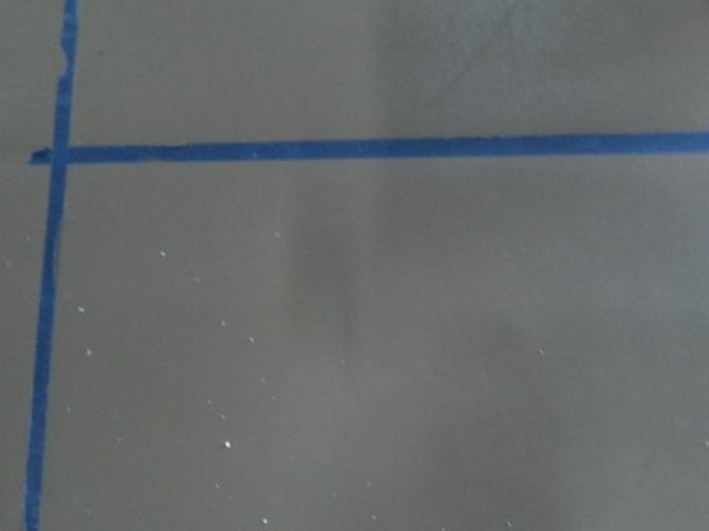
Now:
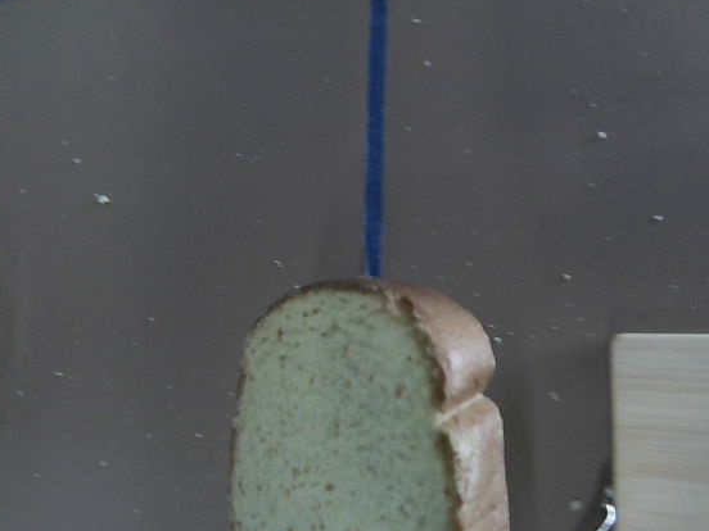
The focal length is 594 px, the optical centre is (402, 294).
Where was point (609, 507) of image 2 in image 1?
out of view
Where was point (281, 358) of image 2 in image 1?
out of view
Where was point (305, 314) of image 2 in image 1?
out of view
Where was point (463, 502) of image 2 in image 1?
out of view
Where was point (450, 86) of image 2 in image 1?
[105, 376]
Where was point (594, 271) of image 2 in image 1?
out of view
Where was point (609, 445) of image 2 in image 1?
out of view
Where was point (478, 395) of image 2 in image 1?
out of view
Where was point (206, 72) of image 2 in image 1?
out of view
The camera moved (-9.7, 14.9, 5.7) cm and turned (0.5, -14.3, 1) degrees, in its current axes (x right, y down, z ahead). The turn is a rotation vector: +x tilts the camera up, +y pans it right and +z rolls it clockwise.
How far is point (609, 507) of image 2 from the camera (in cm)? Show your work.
Same point in image 1: out of view, so can't triangulate
Depth ≈ 24.1 cm
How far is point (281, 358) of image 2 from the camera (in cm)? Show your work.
Same point in image 1: out of view, so can't triangulate
Depth ≈ 15.7 cm
